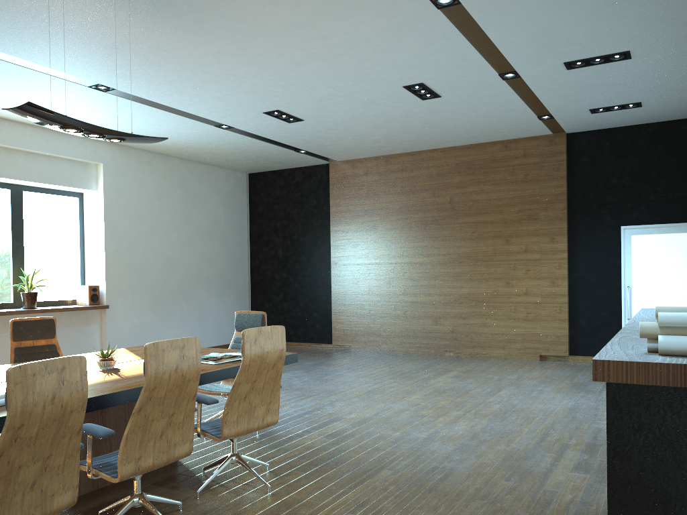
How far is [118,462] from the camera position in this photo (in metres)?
3.12

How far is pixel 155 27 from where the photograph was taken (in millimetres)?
5321

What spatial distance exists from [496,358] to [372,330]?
94.9 inches

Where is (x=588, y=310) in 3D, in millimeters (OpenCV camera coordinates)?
(3927, 415, 9543)

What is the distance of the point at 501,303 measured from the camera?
1012 cm

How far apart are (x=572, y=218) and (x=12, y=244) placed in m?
8.67

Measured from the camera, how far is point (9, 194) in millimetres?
8806

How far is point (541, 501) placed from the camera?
12.4ft

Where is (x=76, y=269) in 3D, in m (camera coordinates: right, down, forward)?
(-4.39, -0.26, 9.79)

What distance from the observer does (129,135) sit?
4.48 meters

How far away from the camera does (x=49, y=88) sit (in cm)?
698

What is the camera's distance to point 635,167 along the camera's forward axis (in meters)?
9.17

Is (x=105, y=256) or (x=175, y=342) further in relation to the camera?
(x=105, y=256)

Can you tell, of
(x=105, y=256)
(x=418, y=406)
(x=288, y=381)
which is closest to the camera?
(x=418, y=406)

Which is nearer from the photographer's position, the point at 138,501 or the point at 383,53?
the point at 138,501

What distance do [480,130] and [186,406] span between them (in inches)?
289

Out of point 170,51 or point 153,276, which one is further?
point 153,276

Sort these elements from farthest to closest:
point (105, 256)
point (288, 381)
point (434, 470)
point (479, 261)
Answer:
1. point (479, 261)
2. point (105, 256)
3. point (288, 381)
4. point (434, 470)

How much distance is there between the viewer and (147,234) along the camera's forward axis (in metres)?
10.4

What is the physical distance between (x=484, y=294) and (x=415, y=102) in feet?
12.6

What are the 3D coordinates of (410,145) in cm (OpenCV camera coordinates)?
(118, -243, 1037)

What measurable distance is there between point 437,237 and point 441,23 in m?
5.58

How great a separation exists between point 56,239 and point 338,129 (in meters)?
4.81
